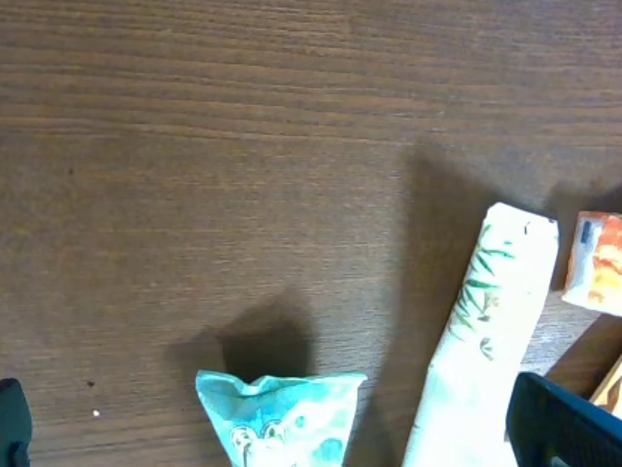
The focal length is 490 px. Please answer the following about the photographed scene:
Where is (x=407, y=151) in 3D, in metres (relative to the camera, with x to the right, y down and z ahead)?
(0.050, -0.042, 0.257)

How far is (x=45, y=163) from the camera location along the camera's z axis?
0.21 m

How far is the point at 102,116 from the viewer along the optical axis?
0.712 feet

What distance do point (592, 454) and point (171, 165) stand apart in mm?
199

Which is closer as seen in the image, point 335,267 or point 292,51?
point 292,51

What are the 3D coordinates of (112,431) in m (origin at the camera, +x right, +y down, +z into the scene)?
(-0.103, 0.103, 0.245)

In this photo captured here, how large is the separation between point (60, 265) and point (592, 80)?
0.30 m

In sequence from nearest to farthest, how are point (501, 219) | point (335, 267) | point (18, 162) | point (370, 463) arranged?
point (18, 162) → point (501, 219) → point (335, 267) → point (370, 463)

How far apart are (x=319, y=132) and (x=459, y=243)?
0.10 metres

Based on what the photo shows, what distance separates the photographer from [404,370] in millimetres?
281

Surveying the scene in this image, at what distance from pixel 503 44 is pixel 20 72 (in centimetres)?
23.7

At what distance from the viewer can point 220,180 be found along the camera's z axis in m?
0.24

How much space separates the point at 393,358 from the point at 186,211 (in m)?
0.14

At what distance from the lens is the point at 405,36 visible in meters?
0.25

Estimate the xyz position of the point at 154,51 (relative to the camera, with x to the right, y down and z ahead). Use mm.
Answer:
(-72, -84, 218)

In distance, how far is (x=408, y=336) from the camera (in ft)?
0.91

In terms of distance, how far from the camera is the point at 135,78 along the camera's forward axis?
0.22 m

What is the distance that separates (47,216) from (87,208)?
1.9 centimetres

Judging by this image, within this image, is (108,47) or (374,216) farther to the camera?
(374,216)

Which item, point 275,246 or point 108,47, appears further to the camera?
point 275,246

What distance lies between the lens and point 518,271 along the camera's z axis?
9.47 inches

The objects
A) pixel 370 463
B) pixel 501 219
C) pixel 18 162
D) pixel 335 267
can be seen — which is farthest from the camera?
pixel 370 463

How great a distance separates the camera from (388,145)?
25.4cm
